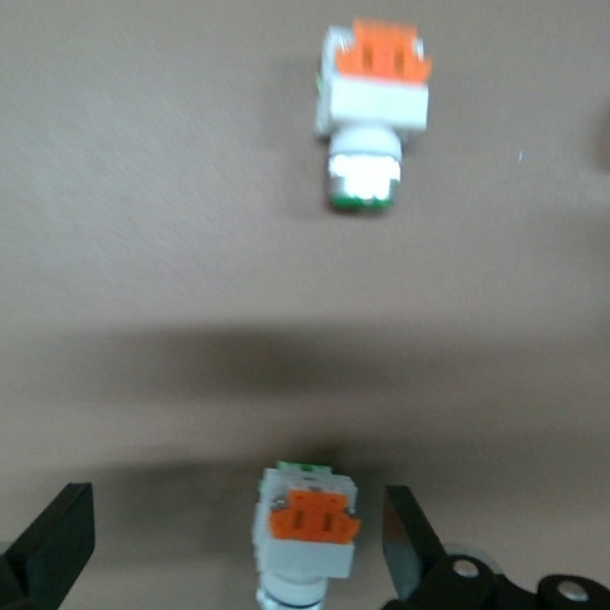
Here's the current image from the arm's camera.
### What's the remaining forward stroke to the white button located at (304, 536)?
0.023 m

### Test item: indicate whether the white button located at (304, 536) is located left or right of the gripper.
Right

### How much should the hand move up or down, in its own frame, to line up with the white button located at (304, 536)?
0.027 m down

